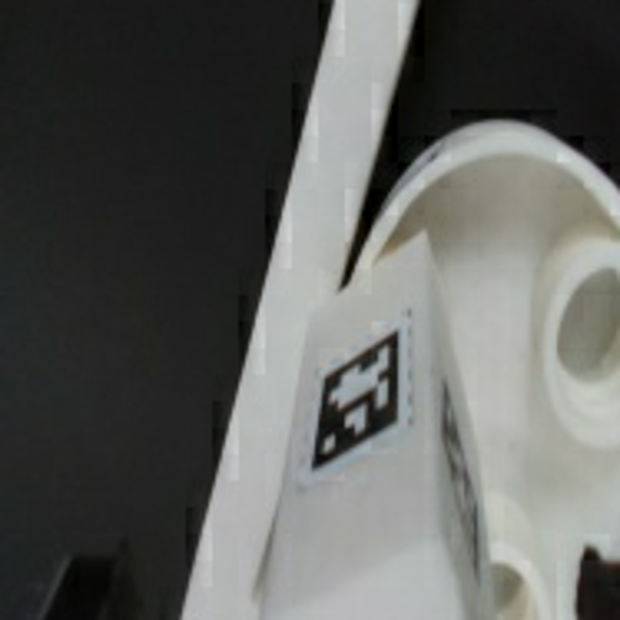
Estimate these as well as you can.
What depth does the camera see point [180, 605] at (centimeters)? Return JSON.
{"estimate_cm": 21.8}
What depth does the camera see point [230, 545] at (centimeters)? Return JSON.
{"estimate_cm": 17.3}
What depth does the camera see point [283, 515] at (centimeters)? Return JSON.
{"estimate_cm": 11.7}
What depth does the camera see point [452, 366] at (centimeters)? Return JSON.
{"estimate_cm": 13.9}
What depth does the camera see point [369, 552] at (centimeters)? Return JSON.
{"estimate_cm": 9.5}
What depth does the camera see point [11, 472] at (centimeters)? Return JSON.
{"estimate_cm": 22.6}
